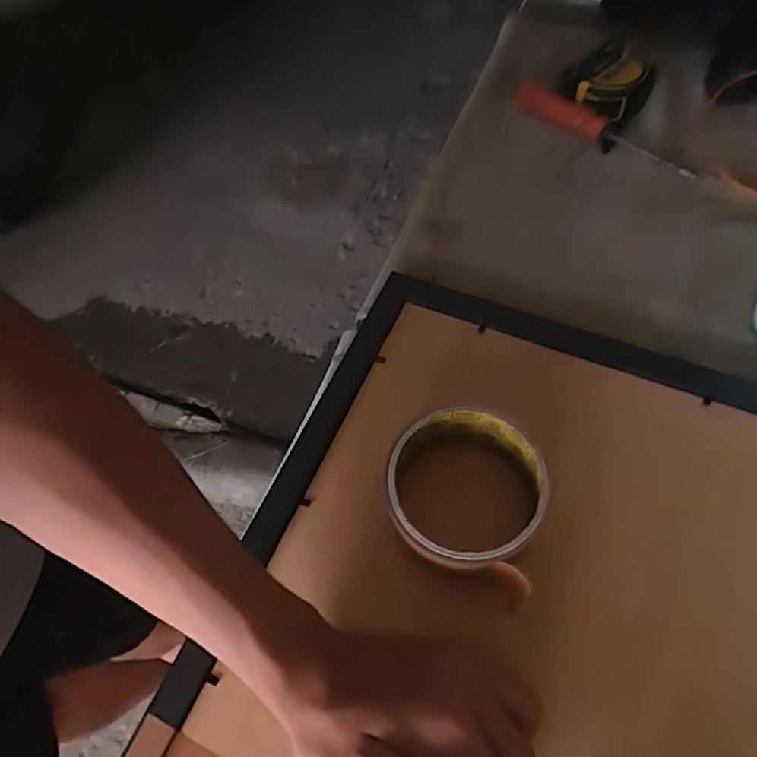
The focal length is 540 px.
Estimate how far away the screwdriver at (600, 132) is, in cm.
46.7
